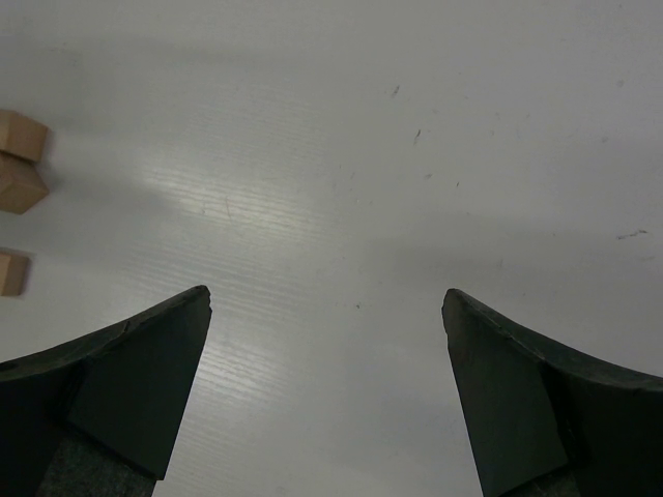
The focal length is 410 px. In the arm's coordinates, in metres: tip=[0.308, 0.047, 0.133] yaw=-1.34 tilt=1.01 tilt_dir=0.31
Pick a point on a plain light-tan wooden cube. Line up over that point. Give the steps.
Plain light-tan wooden cube: at (12, 264)
Spot straight below the gripper: (357, 298)
Offset right in the picture ≈ -0.248 m
Offset up in the picture ≈ 0.024 m
Picture right, in the arm's axes = (cos(yaw), sin(yaw)) = (cos(-1.34), sin(-1.34)) = (0.229, -0.973)
Picture up, in the arm's axes = (-sin(yaw), cos(yaw)) = (0.973, 0.229)
Move = offset right × picture right + offset up × picture up = -0.248 × (0.229, -0.973) + 0.024 × (0.973, 0.229) = (-0.033, 0.247) m
Goal = tip + move = (0.308, 0.047) + (-0.033, 0.247) = (0.275, 0.294) m
Distance to move = √((-0.033)² + 0.247²) = 0.249 m
Lined up already (within 0.02 m)? 0.249 ≥ 0.02, so no
